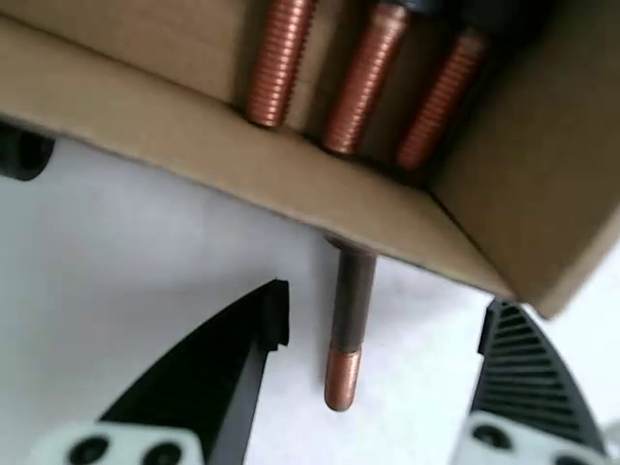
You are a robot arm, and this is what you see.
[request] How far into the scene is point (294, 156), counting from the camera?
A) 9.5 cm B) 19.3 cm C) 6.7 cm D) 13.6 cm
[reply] A)
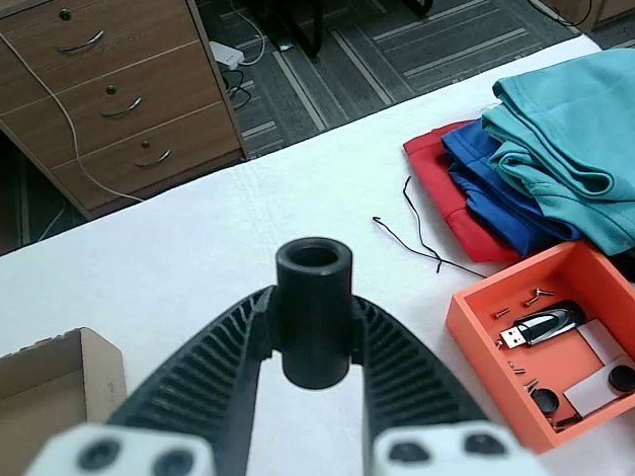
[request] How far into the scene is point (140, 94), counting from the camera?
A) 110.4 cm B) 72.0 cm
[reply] A)
